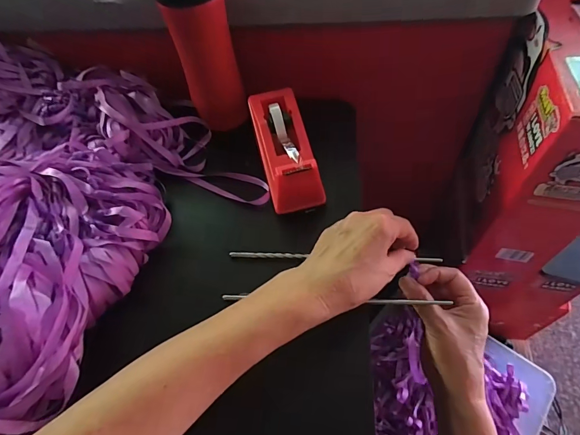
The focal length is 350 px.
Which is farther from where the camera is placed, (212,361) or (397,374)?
(397,374)

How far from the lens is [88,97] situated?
1.649 ft

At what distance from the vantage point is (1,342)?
0.298m

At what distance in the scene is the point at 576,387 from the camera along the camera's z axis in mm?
964

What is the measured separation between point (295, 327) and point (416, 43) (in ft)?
1.512

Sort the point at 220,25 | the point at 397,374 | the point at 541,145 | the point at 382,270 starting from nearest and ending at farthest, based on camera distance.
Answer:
the point at 382,270 < the point at 541,145 < the point at 220,25 < the point at 397,374

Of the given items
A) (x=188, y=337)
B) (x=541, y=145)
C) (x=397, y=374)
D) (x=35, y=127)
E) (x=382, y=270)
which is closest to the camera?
(x=188, y=337)

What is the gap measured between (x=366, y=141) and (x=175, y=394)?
0.446 m

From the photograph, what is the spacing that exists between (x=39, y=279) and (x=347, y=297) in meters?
0.278

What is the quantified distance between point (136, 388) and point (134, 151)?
31.8cm

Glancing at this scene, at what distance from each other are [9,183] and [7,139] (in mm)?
131

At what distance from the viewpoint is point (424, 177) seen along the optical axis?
1.765 ft

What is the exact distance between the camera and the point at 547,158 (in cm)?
35.7

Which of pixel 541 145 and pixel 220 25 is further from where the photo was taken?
pixel 220 25

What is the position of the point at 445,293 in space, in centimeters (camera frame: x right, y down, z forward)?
(16.9, 8.2, 37.4)

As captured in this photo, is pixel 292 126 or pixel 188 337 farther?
pixel 292 126

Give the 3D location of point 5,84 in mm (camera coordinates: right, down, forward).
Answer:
(-409, -191, 517)

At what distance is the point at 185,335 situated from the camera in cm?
26.6

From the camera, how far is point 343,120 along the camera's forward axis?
0.546 meters

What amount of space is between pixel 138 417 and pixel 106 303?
158mm

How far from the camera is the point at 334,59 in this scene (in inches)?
21.27

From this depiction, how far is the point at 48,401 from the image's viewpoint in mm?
312

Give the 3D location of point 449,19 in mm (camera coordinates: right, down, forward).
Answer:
(227, -280, 492)
